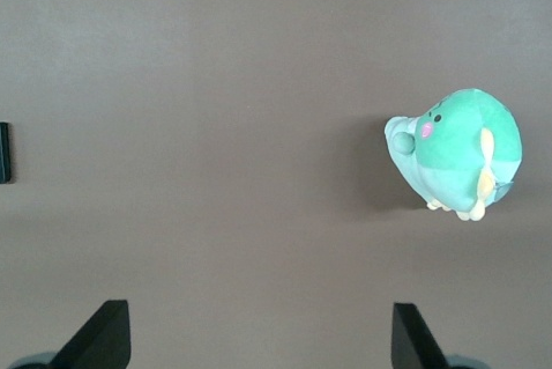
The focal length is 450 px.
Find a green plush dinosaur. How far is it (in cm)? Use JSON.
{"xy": [457, 154], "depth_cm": 43.4}
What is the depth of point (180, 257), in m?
0.634
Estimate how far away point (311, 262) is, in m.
0.634
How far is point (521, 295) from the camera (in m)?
0.637
